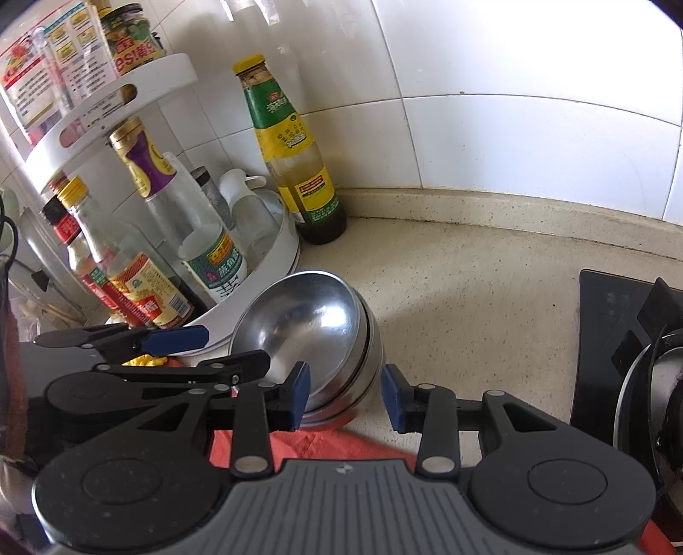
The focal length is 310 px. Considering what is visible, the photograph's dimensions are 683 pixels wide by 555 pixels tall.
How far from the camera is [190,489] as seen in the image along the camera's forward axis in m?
0.046

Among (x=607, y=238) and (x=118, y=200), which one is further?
(x=118, y=200)

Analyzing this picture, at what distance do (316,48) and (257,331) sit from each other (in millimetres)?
318

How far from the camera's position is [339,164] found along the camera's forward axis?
41.4 cm

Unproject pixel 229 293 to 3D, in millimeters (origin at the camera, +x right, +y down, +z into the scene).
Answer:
(-126, -4, 337)

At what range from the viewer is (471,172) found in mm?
334

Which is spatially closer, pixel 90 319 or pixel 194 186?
pixel 194 186

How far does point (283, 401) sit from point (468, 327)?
9.23 inches

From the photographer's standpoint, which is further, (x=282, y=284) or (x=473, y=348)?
(x=473, y=348)

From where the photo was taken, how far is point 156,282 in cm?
30.2

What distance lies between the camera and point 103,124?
7.55 inches

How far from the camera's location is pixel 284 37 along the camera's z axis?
28.3 centimetres

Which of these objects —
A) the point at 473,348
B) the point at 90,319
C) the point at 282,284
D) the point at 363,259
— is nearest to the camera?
the point at 282,284

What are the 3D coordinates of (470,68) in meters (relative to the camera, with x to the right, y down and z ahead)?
(0.127, -0.227, 0.238)

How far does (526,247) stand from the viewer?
0.324 m

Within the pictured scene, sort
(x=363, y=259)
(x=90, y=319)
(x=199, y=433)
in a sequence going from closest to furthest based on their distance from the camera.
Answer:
(x=199, y=433)
(x=363, y=259)
(x=90, y=319)

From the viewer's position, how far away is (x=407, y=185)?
0.394 m

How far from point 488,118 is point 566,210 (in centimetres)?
13.6

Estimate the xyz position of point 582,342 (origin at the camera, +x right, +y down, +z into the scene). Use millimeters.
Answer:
(216, 41, 227)

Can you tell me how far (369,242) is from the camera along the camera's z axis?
41.2cm

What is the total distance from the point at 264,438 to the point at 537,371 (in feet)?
0.830

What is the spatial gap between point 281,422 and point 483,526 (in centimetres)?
7.0

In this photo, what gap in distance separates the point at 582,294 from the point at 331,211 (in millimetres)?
319
